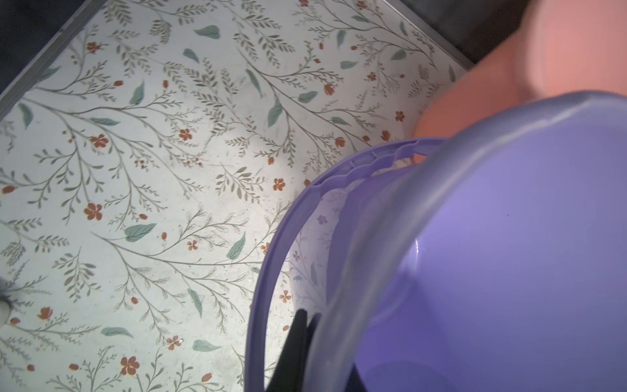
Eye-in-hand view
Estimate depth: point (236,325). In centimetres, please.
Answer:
26.7cm.
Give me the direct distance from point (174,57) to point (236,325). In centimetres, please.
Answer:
32.3cm.
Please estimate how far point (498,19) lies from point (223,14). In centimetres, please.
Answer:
41.2cm.
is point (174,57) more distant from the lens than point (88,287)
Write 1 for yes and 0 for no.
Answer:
1
